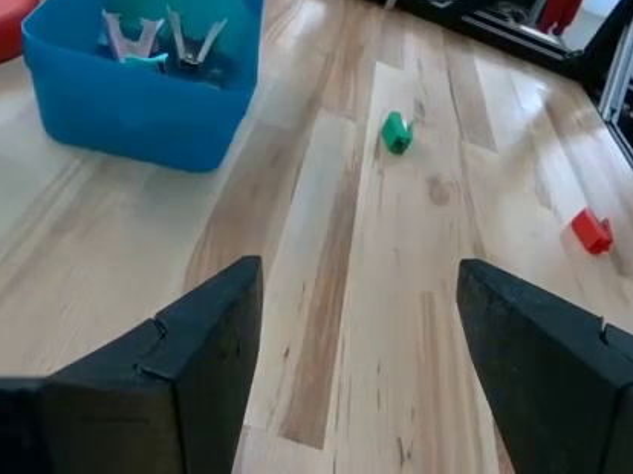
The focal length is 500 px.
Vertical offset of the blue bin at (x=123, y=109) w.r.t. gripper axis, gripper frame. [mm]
I'd say 11 millimetres up.
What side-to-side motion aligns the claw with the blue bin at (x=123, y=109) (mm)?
Just about 120 millimetres to the left.
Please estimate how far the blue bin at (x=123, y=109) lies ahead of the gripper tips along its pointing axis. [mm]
Roughly 181 millimetres ahead of the tips.
